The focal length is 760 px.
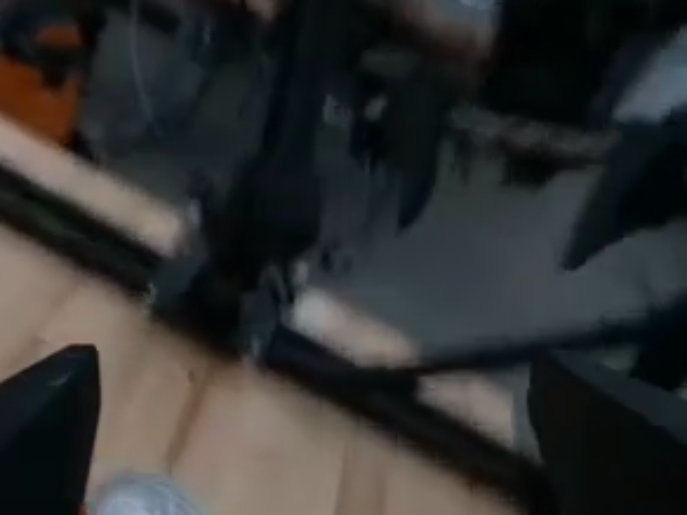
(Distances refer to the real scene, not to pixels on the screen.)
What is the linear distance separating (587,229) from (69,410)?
0.283m

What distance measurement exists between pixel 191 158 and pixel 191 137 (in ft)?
0.481

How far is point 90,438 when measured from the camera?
9.9 cm

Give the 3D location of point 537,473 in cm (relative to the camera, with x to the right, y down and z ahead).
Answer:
(18.8, 21.4, 77.9)

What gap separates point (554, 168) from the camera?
15.33 inches

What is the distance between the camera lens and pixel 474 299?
10.430 ft

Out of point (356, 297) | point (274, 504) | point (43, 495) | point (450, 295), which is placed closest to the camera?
point (43, 495)

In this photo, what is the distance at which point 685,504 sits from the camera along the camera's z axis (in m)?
0.080

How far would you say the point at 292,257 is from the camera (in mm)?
694

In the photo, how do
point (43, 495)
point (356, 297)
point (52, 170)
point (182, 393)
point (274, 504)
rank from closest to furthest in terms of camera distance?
point (43, 495), point (274, 504), point (182, 393), point (52, 170), point (356, 297)

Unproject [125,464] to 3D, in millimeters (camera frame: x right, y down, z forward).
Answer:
(-159, 151, 539)

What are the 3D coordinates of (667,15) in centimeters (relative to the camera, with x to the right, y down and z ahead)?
(15.3, -11.6, 38.3)

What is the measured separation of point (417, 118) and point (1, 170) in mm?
511

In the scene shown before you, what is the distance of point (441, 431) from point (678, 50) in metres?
0.473

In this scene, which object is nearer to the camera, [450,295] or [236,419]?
[236,419]

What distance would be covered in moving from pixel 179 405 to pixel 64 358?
0.544 metres

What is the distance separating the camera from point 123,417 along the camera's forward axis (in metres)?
0.576

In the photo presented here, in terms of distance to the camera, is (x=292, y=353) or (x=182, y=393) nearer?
(x=182, y=393)

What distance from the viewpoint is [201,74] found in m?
3.116

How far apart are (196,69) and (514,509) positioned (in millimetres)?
2694

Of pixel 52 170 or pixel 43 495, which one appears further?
pixel 52 170

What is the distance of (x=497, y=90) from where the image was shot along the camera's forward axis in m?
0.385

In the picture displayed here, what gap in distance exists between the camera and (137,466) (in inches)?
21.42
